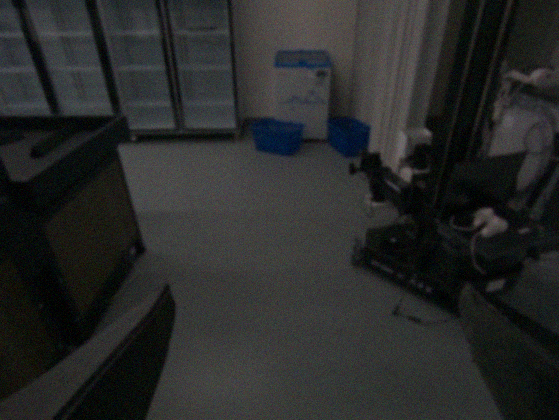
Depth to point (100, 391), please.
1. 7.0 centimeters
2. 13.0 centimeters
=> 1.
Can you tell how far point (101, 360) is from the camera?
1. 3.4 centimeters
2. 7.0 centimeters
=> 2.
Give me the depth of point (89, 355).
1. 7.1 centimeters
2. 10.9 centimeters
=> 1.
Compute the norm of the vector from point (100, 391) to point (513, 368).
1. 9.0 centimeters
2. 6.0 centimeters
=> 1.
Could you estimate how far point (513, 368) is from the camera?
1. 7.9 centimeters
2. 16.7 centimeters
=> 1.
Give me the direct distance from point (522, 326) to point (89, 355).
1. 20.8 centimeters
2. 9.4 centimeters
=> 2.
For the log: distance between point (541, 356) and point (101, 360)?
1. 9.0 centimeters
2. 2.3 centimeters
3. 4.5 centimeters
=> 1.
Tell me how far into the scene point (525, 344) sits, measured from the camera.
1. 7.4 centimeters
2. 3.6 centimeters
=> 1.
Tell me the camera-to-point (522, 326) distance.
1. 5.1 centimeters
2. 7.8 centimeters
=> 2.
